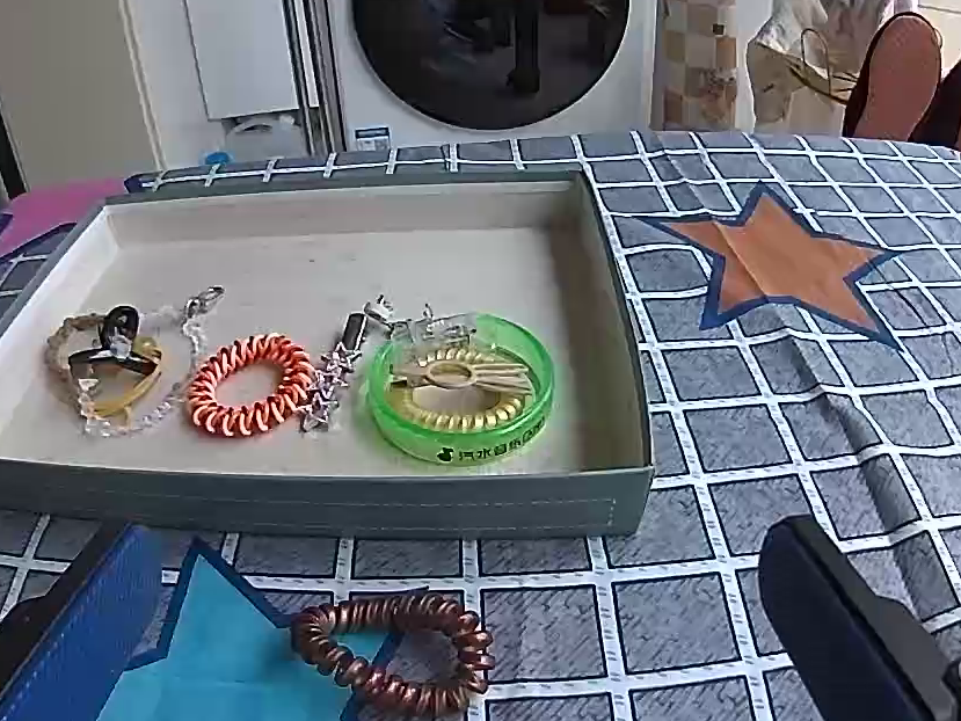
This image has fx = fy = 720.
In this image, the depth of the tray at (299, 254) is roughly 38.6 cm.
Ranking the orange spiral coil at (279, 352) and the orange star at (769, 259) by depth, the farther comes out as the orange star.
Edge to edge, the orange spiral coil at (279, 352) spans 5.7 cm.
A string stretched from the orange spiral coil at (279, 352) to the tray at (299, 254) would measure 9.8 cm.
